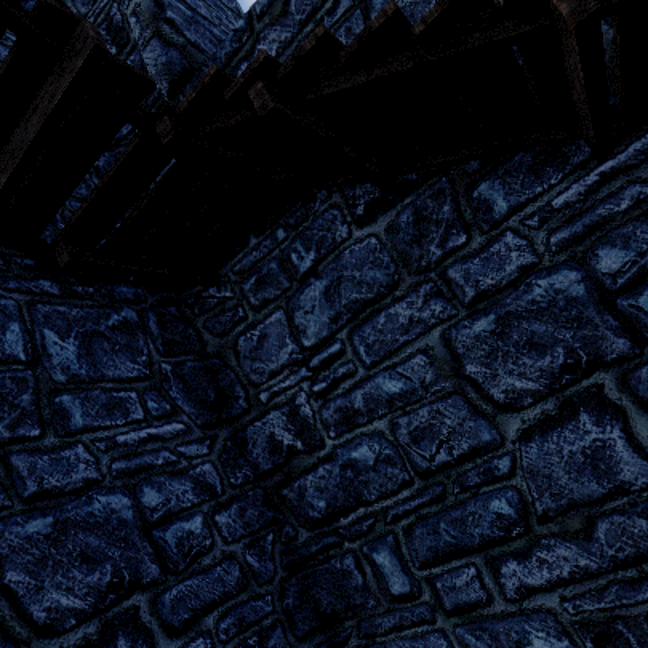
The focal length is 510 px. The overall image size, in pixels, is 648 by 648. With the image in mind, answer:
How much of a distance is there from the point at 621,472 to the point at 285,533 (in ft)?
9.40

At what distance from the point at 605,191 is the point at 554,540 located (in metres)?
2.46

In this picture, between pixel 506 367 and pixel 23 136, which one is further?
pixel 506 367

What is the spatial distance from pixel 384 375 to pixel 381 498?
3.55 ft

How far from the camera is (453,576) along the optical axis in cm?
403

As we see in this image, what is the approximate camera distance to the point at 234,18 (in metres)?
7.35

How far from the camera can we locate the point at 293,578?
4571 mm

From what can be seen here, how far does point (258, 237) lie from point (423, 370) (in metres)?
2.10

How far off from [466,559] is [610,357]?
187 cm

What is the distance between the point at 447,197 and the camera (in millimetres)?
4210

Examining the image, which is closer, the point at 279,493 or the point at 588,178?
the point at 588,178

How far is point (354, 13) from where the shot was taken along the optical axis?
468cm

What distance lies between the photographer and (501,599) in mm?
3847

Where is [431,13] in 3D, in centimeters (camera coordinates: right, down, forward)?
(48, -140, 255)

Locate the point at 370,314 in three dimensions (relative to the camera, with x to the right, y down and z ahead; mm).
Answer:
(392, -56, 4498)

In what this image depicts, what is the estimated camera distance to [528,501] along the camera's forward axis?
3.79 metres

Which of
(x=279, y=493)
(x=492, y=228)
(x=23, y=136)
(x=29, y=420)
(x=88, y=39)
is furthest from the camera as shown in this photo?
(x=279, y=493)

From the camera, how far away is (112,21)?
629 centimetres

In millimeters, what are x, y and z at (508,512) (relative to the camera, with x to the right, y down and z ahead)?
(1398, 1459, 3859)

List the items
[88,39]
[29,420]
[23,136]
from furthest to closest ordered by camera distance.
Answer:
1. [29,420]
2. [23,136]
3. [88,39]

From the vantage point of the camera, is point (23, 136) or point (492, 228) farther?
point (492, 228)

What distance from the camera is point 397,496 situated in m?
4.30

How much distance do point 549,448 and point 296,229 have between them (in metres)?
2.85
